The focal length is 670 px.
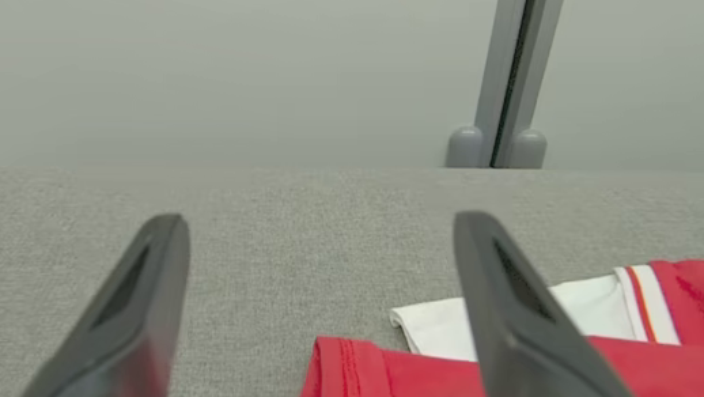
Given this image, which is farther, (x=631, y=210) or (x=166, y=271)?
(x=631, y=210)

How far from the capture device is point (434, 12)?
70.1 centimetres

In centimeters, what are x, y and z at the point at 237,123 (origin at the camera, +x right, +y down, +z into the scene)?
(-13.0, -8.5, 75.4)

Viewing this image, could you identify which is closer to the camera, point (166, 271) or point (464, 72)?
point (166, 271)

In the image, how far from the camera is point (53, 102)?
72.2 centimetres

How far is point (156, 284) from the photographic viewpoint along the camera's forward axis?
8.9 cm

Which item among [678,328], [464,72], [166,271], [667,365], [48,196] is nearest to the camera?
[166,271]

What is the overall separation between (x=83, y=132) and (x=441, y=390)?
61.6cm

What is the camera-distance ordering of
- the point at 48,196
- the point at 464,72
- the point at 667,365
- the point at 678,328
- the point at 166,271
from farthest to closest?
the point at 464,72 > the point at 48,196 > the point at 678,328 > the point at 667,365 > the point at 166,271

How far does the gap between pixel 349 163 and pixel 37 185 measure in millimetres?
434

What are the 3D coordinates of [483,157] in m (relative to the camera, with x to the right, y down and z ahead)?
(0.158, -0.049, 0.808)

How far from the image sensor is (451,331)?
0.961 ft

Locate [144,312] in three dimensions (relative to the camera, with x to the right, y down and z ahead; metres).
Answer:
(-0.026, 0.014, 0.084)

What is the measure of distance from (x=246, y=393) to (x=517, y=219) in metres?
0.198

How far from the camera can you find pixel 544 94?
2.503ft

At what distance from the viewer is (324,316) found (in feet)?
1.003

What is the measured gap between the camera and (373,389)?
0.782 ft

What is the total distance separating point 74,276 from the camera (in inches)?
12.67

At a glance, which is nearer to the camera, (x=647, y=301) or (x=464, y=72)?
(x=647, y=301)

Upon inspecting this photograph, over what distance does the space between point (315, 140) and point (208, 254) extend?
442mm

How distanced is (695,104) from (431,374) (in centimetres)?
65.8

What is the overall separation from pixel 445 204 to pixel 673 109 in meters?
0.503

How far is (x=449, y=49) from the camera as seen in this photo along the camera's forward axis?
2.381ft
